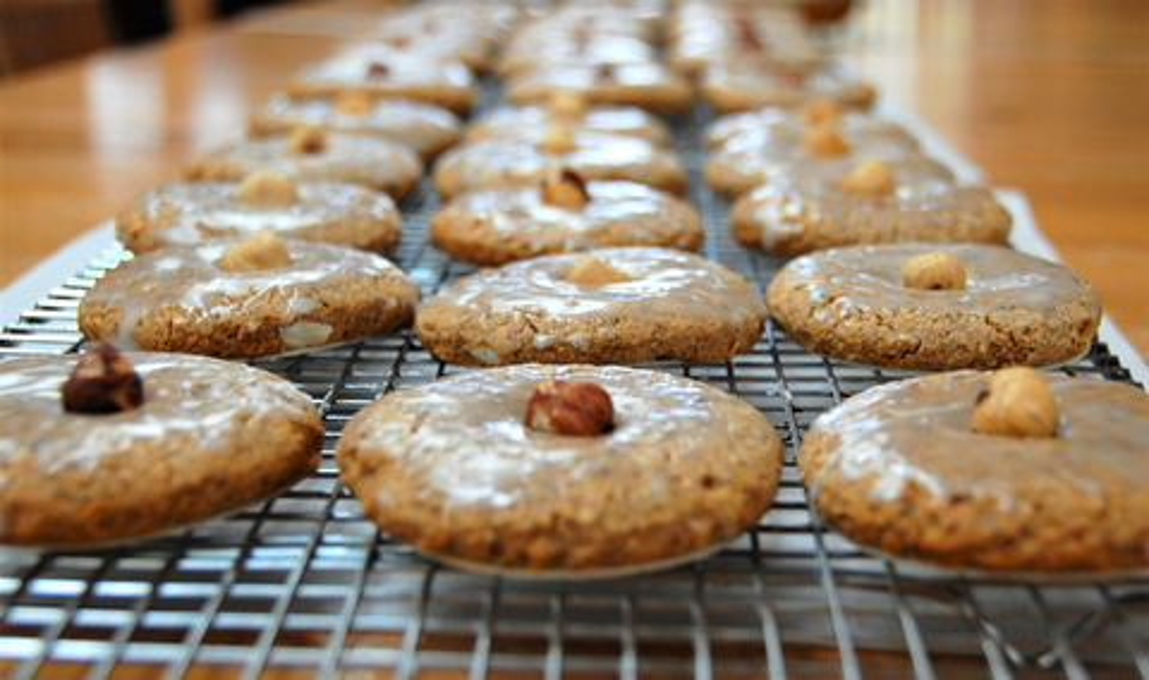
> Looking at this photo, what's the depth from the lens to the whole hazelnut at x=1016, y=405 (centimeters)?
It's about 27.3 centimeters away.
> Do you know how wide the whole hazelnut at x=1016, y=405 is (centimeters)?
1.3 centimeters wide.
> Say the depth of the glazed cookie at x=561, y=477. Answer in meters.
The depth is 0.264 meters.
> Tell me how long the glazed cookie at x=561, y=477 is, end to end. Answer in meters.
close to 0.071 meters
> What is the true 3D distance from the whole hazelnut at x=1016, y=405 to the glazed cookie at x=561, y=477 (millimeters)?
Roughly 76 millimeters.
